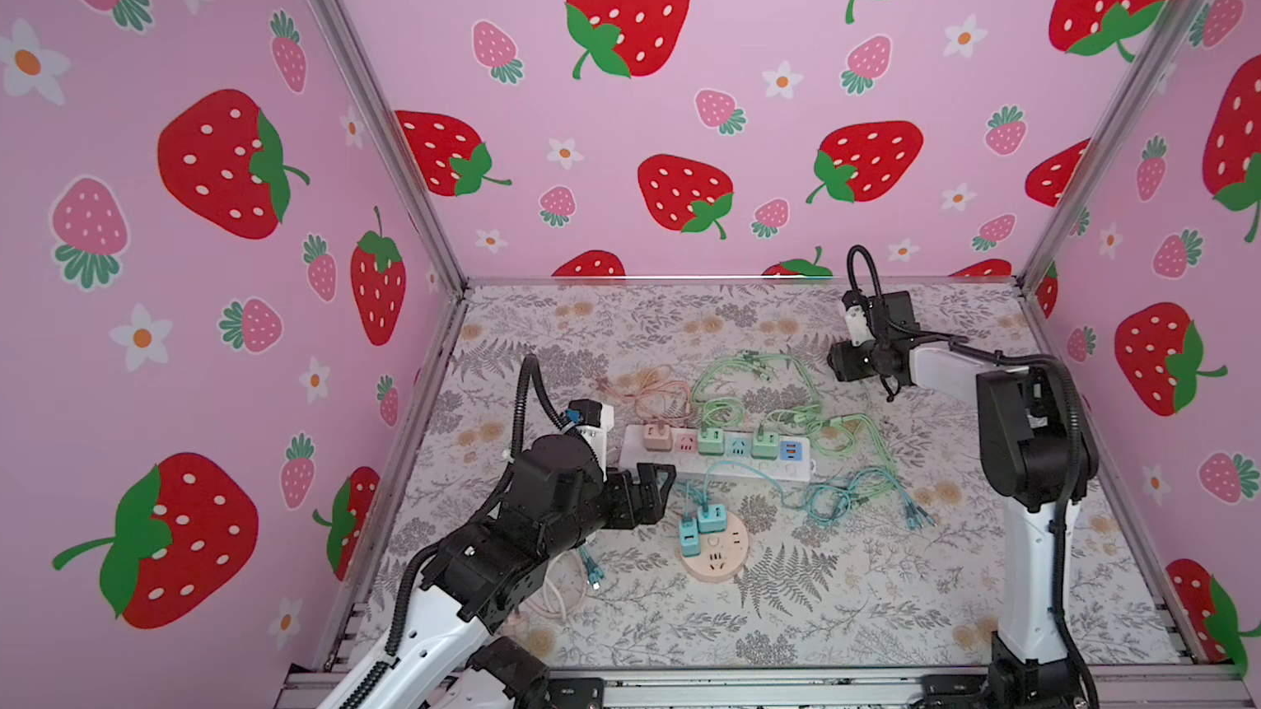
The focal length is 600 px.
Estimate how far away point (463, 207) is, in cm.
113.5
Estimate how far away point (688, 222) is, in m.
1.177
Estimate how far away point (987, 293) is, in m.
1.232
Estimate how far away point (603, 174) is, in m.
1.095
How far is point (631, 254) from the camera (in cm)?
123.3
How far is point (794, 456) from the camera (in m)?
0.957
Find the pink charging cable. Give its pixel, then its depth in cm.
(662, 400), 106.1 cm
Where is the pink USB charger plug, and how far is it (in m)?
(656, 436), 0.923 m
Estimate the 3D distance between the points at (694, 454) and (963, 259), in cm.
71.7
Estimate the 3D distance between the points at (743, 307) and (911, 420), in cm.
38.5
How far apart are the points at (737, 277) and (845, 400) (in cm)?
38.7
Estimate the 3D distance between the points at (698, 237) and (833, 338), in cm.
33.2
